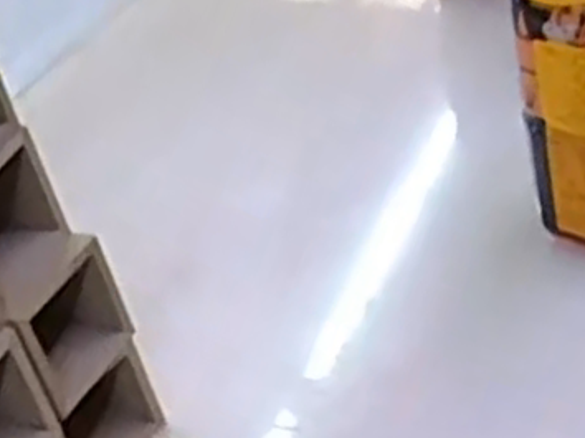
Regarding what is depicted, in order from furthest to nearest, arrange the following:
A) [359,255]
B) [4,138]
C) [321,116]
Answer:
1. [321,116]
2. [359,255]
3. [4,138]

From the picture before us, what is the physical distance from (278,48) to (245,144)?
93 millimetres

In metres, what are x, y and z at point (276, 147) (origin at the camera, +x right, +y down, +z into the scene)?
(-0.011, -0.051, 0.806)

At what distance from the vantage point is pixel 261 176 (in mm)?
782

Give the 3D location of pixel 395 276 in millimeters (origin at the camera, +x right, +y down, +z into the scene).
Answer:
(60, 33, 647)

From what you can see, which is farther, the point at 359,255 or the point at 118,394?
the point at 359,255

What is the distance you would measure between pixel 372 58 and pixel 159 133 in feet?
0.561

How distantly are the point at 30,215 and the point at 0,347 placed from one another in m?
0.066

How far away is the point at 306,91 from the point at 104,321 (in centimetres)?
34.2

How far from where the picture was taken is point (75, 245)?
533 millimetres

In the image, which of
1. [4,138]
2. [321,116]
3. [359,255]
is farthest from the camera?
[321,116]

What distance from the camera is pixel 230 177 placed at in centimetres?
78.9

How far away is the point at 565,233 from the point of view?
61.7cm

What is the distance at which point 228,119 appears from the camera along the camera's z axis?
2.813ft

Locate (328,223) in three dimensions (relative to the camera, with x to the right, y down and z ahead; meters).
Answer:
(0.023, 0.003, 0.728)

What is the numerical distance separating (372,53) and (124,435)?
0.381 m

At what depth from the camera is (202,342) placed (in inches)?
25.81

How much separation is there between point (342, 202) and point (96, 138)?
0.214m

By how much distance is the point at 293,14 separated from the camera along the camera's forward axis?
34.83 inches

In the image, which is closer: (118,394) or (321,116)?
(118,394)

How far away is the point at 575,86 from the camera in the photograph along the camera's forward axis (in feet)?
1.806

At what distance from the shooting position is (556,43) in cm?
54.2

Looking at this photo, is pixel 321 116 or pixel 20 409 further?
pixel 321 116
